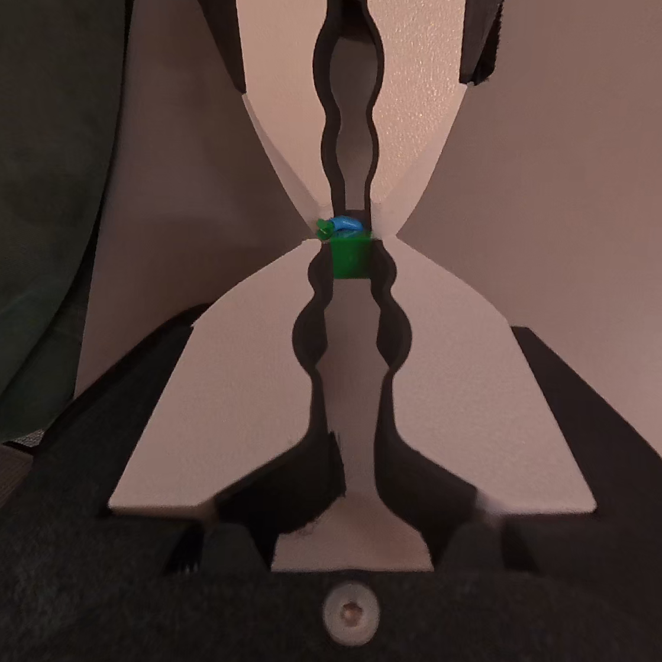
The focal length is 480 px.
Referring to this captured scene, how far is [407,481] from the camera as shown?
0.239ft

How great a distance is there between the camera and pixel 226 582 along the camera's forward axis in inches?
2.20

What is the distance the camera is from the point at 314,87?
0.421ft

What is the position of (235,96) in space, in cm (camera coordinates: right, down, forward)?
(-6.2, -15.3, 29.5)

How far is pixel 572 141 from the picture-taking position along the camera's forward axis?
0.806 feet

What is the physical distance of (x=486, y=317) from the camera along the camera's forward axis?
0.096 m

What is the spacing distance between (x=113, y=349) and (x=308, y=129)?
24.2 cm

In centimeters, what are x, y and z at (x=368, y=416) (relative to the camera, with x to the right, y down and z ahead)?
(2.2, 4.6, 28.0)

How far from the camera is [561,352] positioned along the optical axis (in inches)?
9.94

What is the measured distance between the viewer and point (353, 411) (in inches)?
11.11

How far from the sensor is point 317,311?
0.102 meters

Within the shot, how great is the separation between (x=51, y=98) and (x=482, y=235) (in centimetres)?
25.7

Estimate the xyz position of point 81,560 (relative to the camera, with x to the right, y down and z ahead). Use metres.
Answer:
(-0.030, 0.027, 0.063)

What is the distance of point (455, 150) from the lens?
0.262 m
